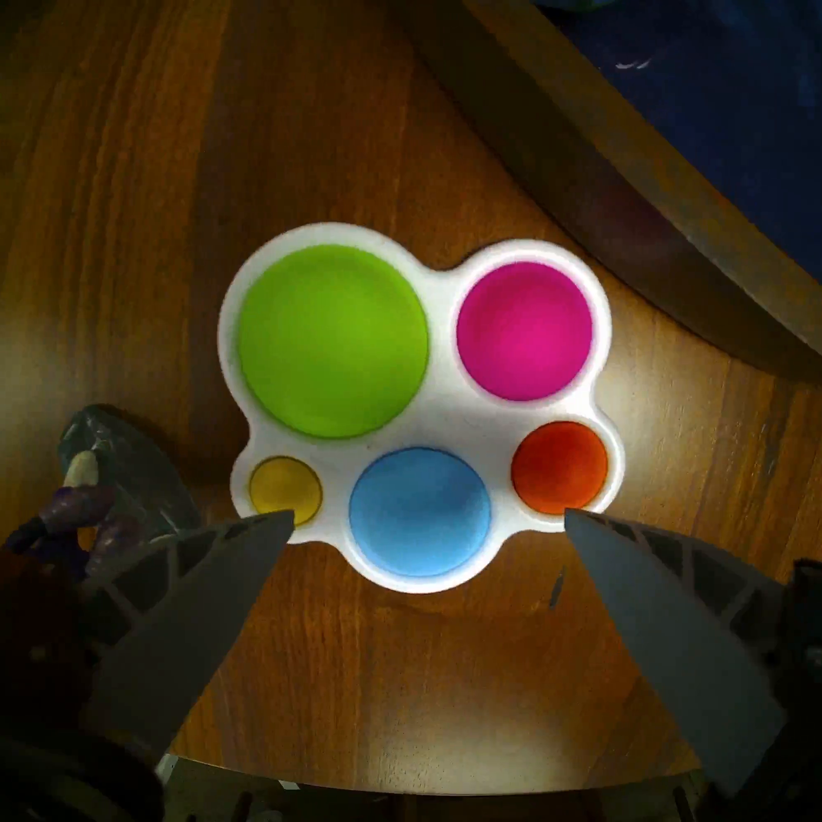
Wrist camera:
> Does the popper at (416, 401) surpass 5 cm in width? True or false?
True
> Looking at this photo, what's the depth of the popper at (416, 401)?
Depth: 12.8 cm.
